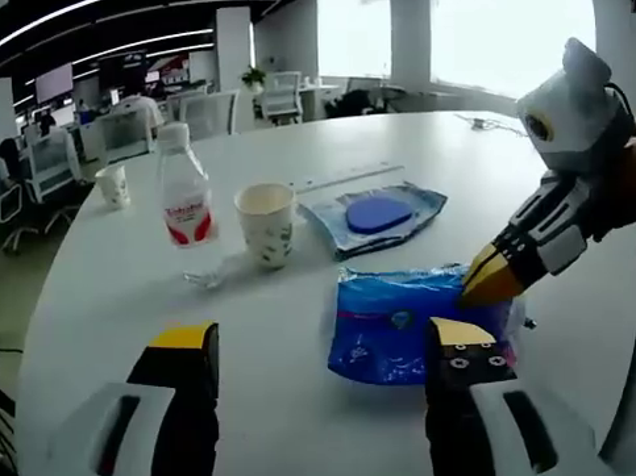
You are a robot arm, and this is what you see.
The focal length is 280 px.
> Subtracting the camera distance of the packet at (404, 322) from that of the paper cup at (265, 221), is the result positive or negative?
positive
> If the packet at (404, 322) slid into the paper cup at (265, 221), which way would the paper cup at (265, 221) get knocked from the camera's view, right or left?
left
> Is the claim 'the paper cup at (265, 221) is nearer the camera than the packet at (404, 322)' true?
no
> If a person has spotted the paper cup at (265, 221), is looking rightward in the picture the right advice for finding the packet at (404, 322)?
yes
